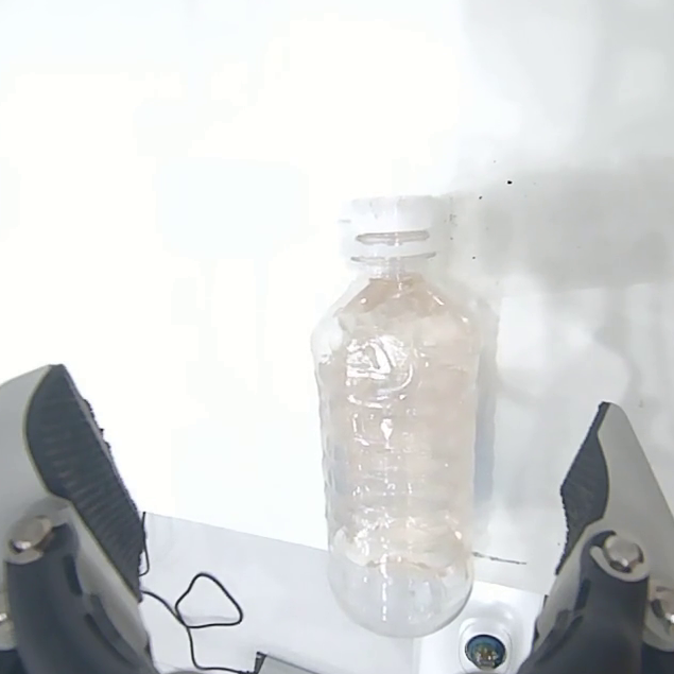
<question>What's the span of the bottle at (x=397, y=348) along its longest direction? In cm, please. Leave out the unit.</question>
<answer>18.7</answer>
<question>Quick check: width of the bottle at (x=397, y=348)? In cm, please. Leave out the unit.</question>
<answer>6.3</answer>
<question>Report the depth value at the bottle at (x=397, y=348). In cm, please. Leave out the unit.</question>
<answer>19.1</answer>
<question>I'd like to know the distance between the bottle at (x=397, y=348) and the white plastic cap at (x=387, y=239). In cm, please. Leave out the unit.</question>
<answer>4.0</answer>
